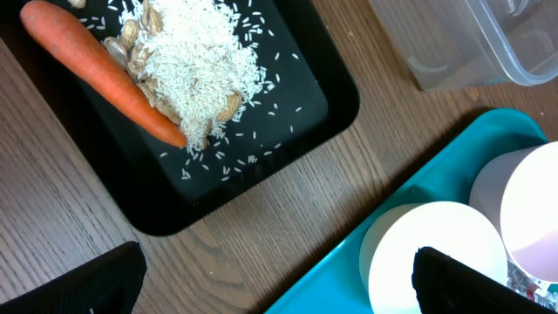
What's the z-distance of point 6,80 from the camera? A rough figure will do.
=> Close to 21 centimetres.
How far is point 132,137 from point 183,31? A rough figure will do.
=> roughly 9 centimetres
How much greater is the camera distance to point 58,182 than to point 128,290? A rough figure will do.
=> My estimate is 13 centimetres.
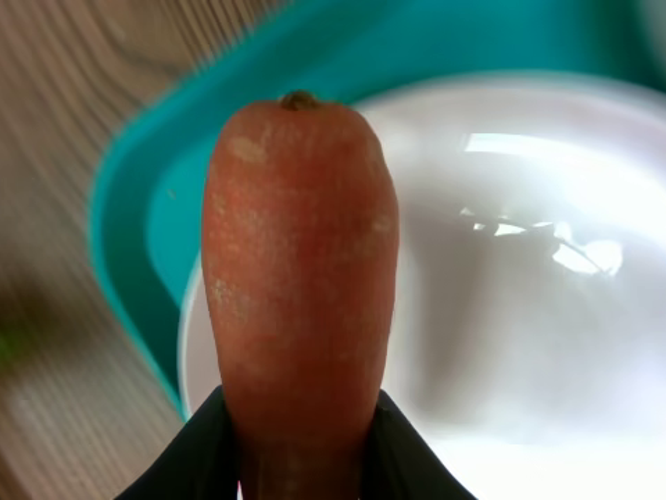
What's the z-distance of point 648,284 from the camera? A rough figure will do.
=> Close to 13 centimetres.
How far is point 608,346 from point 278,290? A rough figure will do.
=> roughly 12 centimetres
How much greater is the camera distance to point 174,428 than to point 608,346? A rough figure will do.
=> My estimate is 4 centimetres.
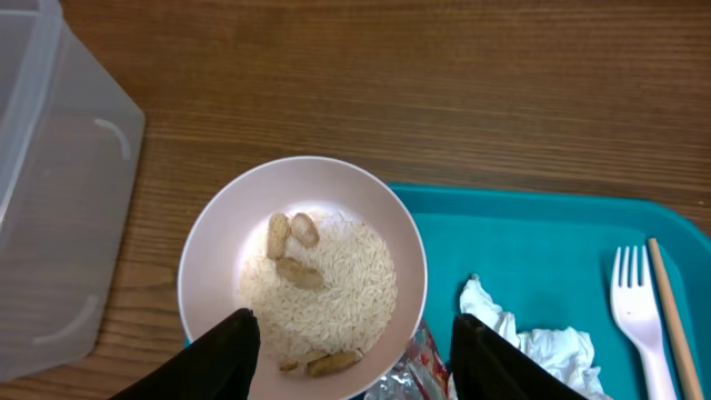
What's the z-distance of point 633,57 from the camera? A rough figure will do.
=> Close to 27 centimetres.
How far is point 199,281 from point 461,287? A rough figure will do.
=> roughly 15 centimetres
